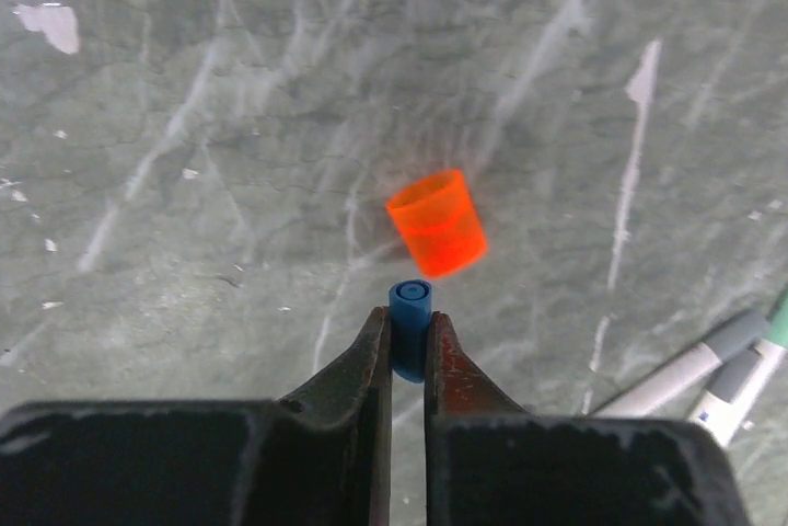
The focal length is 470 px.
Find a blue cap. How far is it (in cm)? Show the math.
Position in the image: (409, 293)
Opposite edges: (409, 281), (409, 380)
Size in the image = 380 - 281 = 99 px
Actual size ≈ 2.9 cm
Depth = focal length × actual size / size in the image = 470 × 2.9 / 99 = 13.8 cm
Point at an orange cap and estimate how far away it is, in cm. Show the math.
Position in the image: (432, 213)
Opposite edges: (419, 181), (462, 267)
Size in the image = √((462 - 419)² + (267 - 181)²) = 96 px
Actual size ≈ 3.3 cm
Depth = focal length × actual size / size in the image = 470 × 3.3 / 96 = 16.2 cm
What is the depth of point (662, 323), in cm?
22.4
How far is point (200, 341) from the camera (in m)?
0.17
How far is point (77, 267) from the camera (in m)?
0.14
